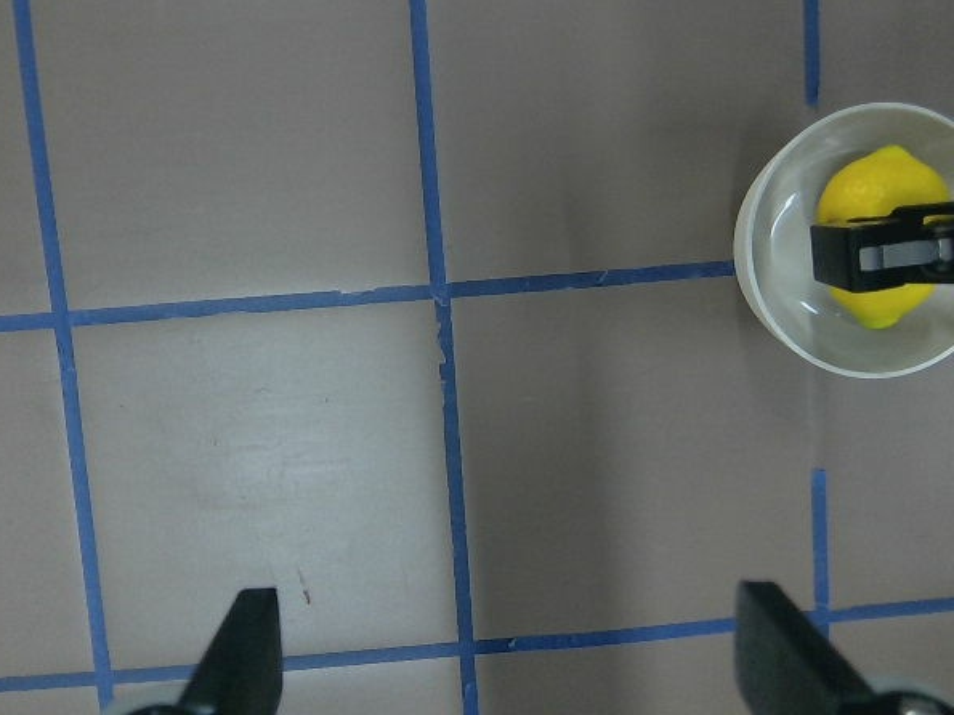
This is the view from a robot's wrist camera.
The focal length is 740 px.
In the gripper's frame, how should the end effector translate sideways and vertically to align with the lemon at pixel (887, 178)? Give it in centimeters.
right by 24.0 / up by 11.7
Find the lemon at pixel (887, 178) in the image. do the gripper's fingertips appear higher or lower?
lower
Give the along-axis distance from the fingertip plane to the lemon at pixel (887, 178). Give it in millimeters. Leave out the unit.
275
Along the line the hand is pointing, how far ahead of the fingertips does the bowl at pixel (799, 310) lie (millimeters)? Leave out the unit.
315
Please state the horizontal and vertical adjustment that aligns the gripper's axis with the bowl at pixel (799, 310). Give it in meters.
right by 0.212 / up by 0.039
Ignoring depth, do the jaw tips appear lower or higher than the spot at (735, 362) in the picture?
lower
